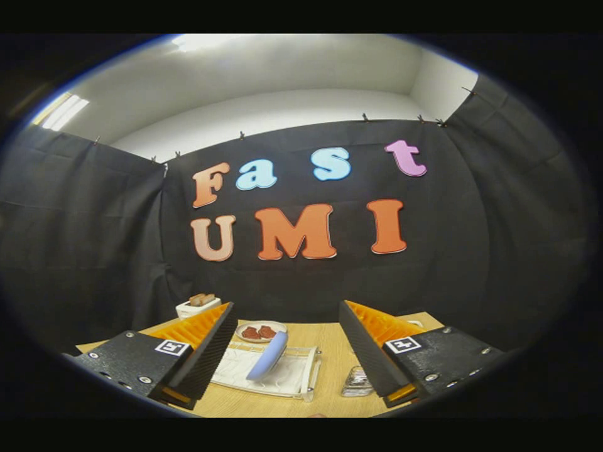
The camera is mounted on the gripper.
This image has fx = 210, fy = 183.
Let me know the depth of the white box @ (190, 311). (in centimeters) approx. 55.4 centimeters
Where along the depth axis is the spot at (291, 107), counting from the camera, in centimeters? approx. 113.5 centimeters
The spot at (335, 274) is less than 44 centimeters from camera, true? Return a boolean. false
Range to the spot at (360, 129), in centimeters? approx. 90.6 centimeters
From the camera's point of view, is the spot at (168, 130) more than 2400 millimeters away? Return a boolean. false
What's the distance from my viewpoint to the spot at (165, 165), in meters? approx. 1.142 meters
